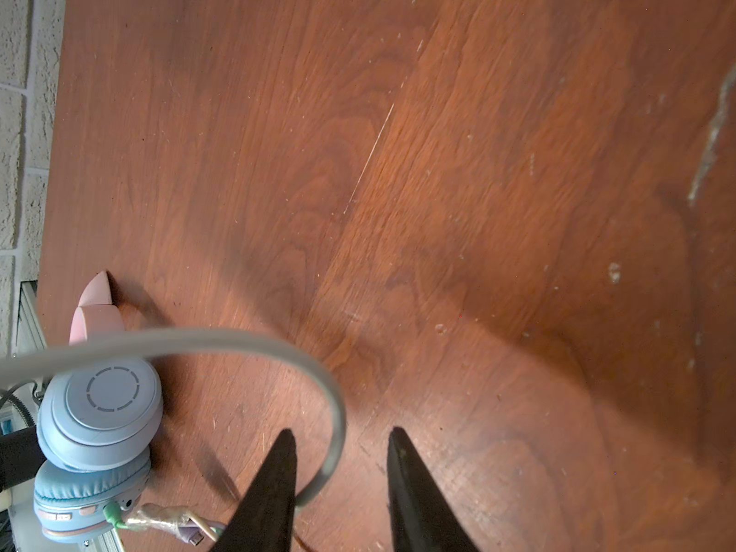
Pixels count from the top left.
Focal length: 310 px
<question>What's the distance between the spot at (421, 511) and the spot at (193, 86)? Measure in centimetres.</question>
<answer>27.7 cm</answer>
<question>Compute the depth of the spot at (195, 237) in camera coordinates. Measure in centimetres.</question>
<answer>22.8 cm</answer>
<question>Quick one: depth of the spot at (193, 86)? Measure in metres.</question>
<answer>0.220 m</answer>
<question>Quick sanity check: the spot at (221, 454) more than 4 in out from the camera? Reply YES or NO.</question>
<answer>YES</answer>
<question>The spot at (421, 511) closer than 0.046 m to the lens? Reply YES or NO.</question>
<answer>NO</answer>
